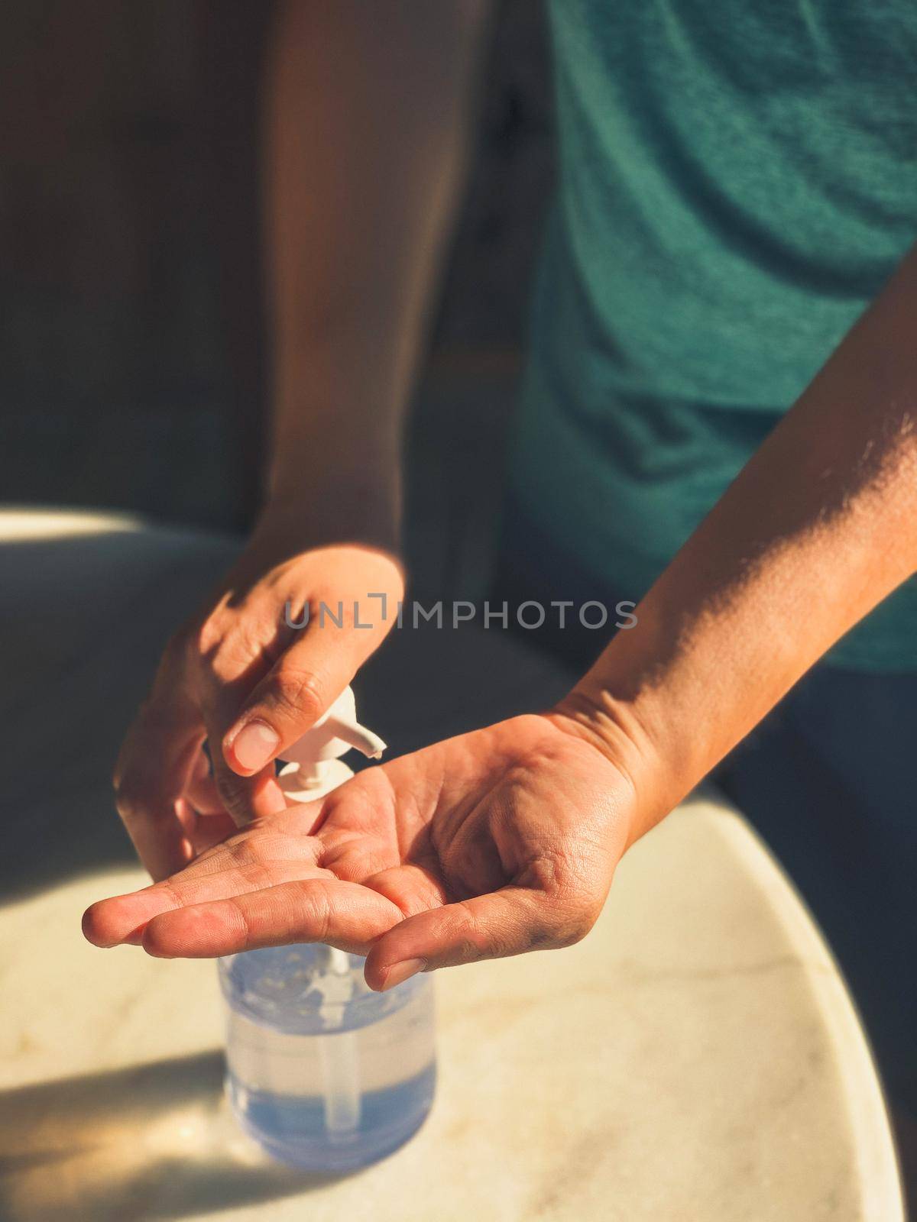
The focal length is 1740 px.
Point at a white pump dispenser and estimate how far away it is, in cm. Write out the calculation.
Position in the image: (327, 751)
Edge pixels: (286, 797), (356, 706)
Span in pixels = √((356 - 286)² + (797 - 706)²) = 115 px
Physical span ≈ 3.8 cm
Distance from the camera = focal length · physical span / span in pixels = 1740 · 3.8 / 115 = 57.5 cm
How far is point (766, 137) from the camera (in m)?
0.711
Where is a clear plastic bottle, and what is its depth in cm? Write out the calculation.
Position in the image: (325, 1018)
Edge pixels: (329, 1168), (340, 696)
Span in pixels = √((340 - 329)² + (1168 - 696)²) = 472 px
Physical span ≈ 15.8 cm
Distance from the camera = focal length · physical span / span in pixels = 1740 · 15.8 / 472 = 58.2 cm
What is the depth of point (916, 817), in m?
0.736
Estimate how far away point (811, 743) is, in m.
0.776
